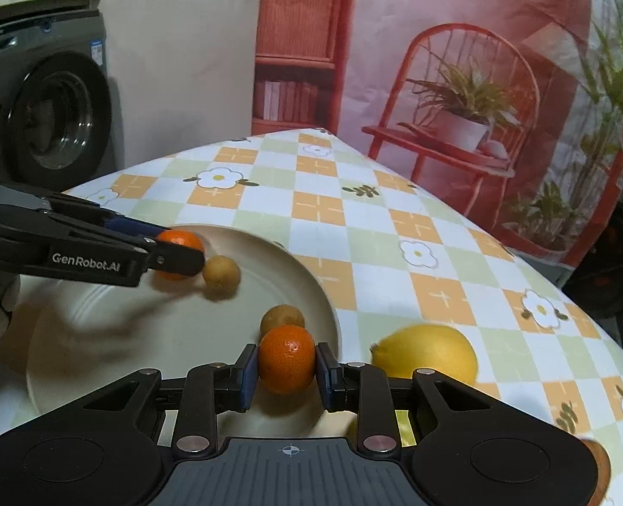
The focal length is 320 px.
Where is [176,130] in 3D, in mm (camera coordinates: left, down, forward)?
(492, -467, 1050)

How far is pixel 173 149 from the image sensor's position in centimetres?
109.9

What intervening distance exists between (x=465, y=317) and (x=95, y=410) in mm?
265

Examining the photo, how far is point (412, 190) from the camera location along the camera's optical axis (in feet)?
1.38

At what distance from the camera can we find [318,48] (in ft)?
2.02

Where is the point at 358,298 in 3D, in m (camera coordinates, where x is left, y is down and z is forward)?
(-0.036, 0.035, 0.245)

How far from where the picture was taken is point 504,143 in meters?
0.71

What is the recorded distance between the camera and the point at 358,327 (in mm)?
223

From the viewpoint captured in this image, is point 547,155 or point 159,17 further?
point 159,17

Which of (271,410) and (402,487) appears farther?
(271,410)

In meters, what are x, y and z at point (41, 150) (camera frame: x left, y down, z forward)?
(0.941, -0.392, 0.782)

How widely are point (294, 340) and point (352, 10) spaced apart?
72.3 cm

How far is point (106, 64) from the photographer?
0.86 meters

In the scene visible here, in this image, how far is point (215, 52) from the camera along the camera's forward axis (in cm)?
87.4

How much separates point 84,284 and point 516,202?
3.354 ft

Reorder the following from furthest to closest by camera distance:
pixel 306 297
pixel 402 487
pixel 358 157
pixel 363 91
1. pixel 363 91
2. pixel 358 157
3. pixel 306 297
4. pixel 402 487

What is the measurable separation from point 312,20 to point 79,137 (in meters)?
0.86

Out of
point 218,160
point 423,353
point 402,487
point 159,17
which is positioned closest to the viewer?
point 402,487

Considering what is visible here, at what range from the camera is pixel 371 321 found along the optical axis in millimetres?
228

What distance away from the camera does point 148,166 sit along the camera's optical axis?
37.1 cm

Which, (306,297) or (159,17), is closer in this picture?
(306,297)

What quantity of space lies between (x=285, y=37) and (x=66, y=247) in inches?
27.51

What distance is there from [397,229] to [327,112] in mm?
496
